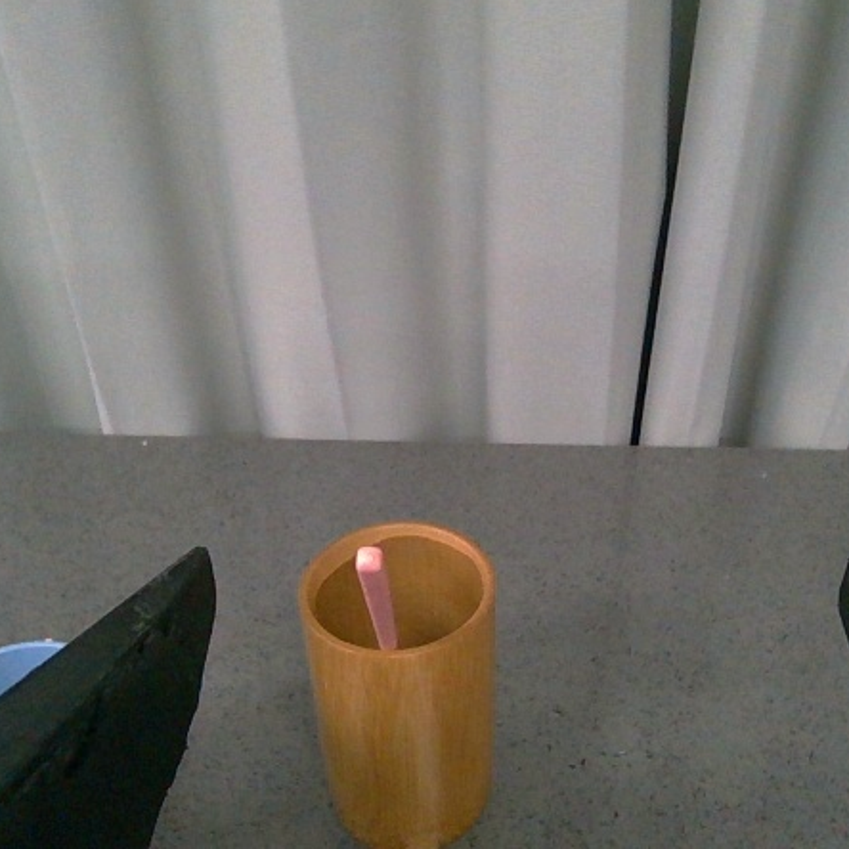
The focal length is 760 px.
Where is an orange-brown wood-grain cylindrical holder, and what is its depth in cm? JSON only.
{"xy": [404, 714], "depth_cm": 29.6}
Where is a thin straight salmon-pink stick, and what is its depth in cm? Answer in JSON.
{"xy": [370, 563], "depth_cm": 21.5}
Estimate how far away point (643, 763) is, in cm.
38.2
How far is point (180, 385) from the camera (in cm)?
64.5
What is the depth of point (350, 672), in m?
0.289
